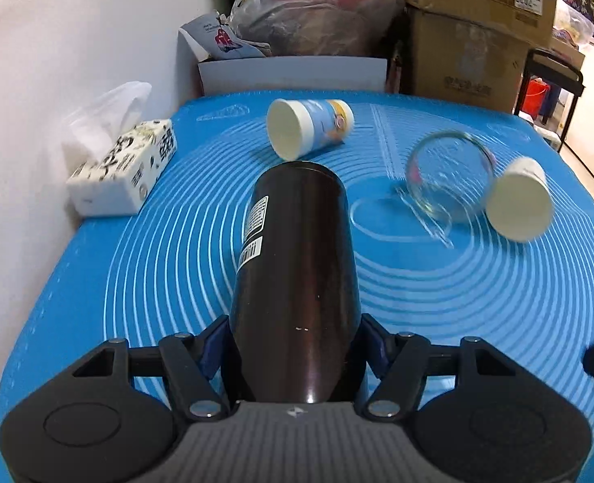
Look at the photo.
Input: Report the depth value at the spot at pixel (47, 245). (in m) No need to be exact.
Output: about 0.25m
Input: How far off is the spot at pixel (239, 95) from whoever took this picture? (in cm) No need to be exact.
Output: about 51cm
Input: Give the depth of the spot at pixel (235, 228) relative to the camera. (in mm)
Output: about 264mm
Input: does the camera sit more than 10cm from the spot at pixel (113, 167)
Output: yes
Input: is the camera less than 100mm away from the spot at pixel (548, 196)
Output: no
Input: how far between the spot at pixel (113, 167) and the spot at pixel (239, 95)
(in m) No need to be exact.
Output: about 0.33m
